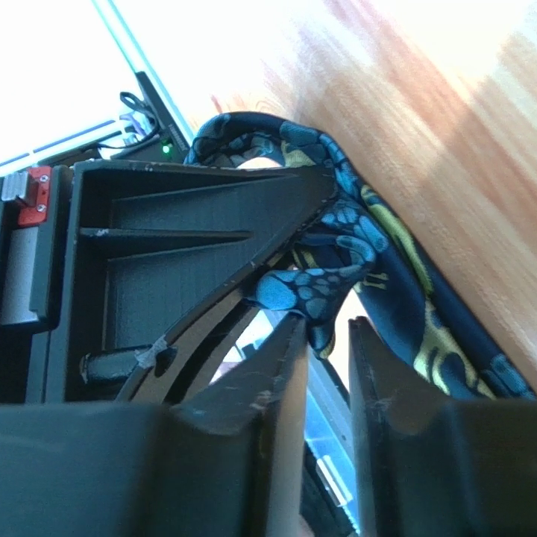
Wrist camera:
how far forward must the claw go to be level with the fabric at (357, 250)
[centimeters]

Something like 1.6 cm.

How far do I need to slide sideways to line up with the fabric? [centimeters]

From here, 0.9 cm right.

